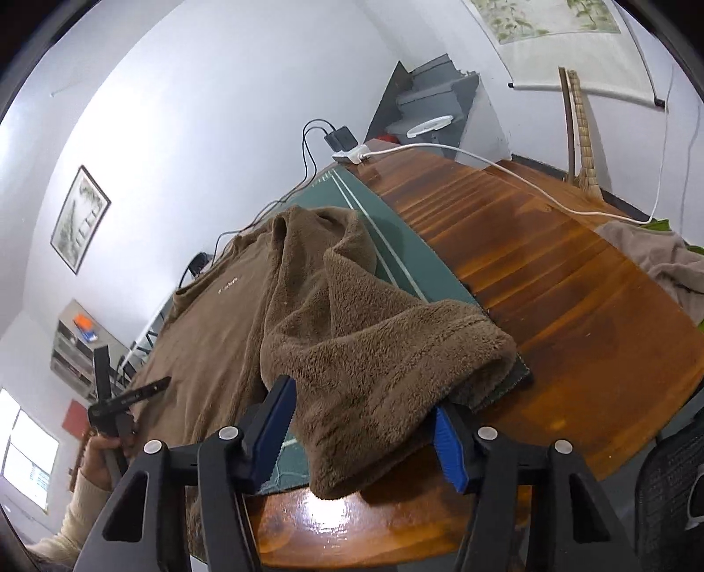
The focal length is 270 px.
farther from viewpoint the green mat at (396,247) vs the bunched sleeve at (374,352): the green mat
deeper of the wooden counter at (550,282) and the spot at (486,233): the spot at (486,233)
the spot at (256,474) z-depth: 0.063 metres
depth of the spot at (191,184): 1.769 metres
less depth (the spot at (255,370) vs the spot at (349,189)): the spot at (255,370)
